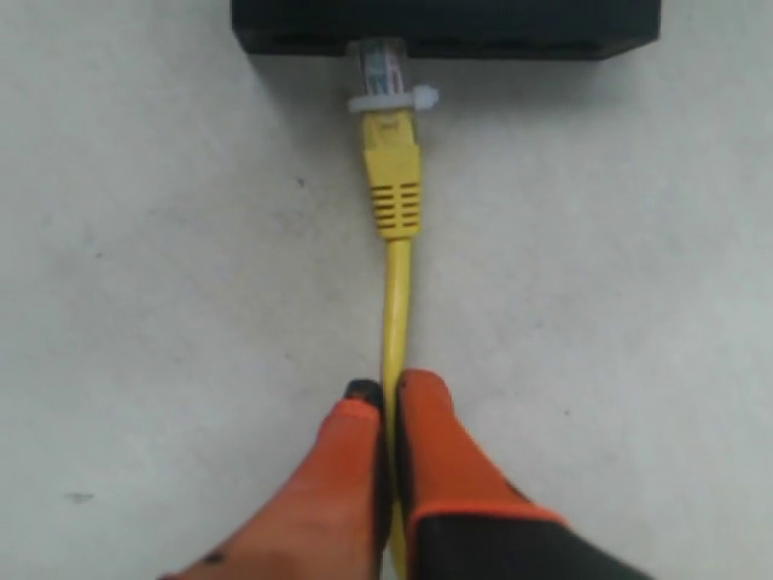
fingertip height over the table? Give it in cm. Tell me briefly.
The tips are 2.3 centimetres up.

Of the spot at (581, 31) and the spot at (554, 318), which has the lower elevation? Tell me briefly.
The spot at (554, 318) is lower.

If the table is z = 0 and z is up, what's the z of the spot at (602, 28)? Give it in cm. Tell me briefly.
It's 2.5 centimetres up.

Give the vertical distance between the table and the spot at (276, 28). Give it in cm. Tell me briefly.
It's 2.1 centimetres up.

